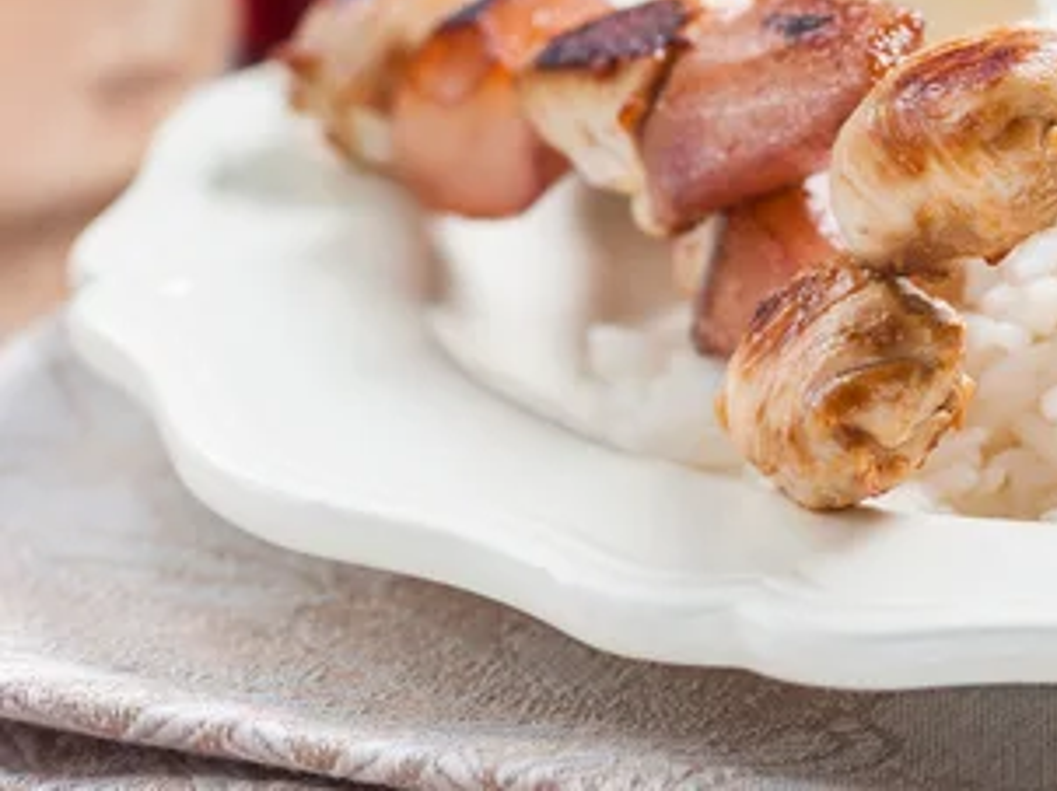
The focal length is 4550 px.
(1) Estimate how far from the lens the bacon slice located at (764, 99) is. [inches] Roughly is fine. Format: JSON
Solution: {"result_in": 23}
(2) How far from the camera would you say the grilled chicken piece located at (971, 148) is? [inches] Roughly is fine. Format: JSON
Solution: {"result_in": 21}
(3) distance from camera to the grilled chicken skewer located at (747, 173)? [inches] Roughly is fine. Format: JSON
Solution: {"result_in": 23}
